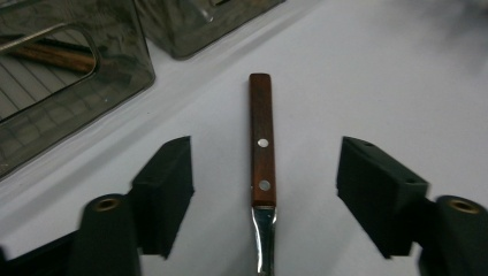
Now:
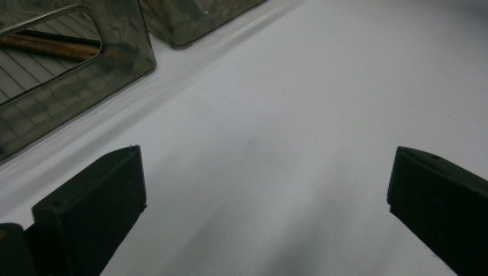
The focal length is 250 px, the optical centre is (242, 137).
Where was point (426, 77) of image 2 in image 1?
[441, 99]
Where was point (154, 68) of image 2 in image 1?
[153, 81]
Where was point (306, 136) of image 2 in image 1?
[313, 164]
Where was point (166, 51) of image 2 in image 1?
[166, 61]
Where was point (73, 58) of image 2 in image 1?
[66, 67]
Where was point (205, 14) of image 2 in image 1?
[210, 21]
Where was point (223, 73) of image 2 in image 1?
[227, 88]
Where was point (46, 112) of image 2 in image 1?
[35, 133]
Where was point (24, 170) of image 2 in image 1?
[11, 196]
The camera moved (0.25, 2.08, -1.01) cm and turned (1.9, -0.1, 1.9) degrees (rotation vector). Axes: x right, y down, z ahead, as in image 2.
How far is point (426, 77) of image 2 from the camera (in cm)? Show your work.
In image 1: (441, 99)
Lens distortion: small
Without the rotation = (441, 99) rotated by (-1.9, 0.1, -1.9) degrees = (440, 101)
Disparity in y = 101 − 77 = 24 px
Pixels from centre = 101 − 137 = -36 px
Depth = (focal length × move down − pixels from centre × move ahead) / disparity = (250 × 2.08 − (-36) × (-1.01)) / 24 = (520 − 36.36) / 24 = 483.64 / 24 = 20.2 cm
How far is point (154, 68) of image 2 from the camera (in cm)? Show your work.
In image 1: (153, 81)
Lens distortion: small
Without the rotation = (153, 81) rotated by (-1.9, 0.1, -1.9) degrees = (152, 93)
Disparity in y = 93 − 68 = 25 px
Pixels from centre = 93 − 137 = -44 px
Depth = (focal length × move down − pixels from centre × move ahead) / disparity = (250 × 2.08 − (-44) × (-1.01)) / 25 = (520 − 44.44) / 25 = 475.56 / 25 = 19.0 cm
